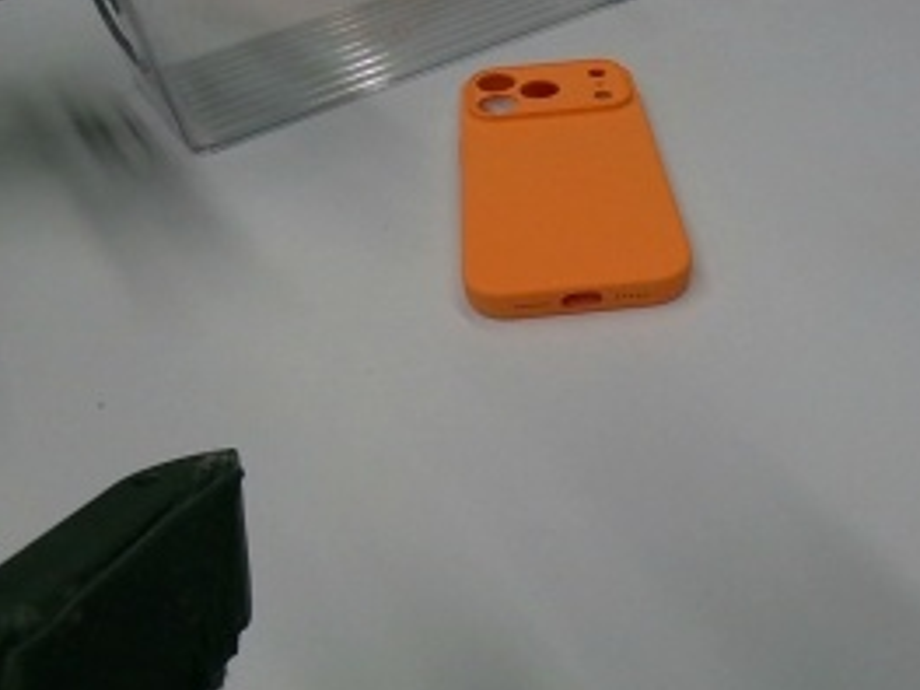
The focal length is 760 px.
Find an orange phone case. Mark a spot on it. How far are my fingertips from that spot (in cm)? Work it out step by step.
Where the fingertips would meet: at (602, 461), depth ~ 11.2 cm
Orange phone case: at (575, 246), depth ~ 25.3 cm
Ahead = object depth - fingertip depth = 25.3 - 11.2 = 14.1 cm
Right of the fingertips ~ 0.2 cm
Down from the fingertips ~ -6.3 cm
Distance = sqrt(ahead**2 + right**2 + down**2) = sqrt(14.1**2 + 0.2**2 + (-6.3)**2) = 15.4 cm
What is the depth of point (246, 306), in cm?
26.2
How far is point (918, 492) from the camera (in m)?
0.195
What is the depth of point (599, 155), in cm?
28.8
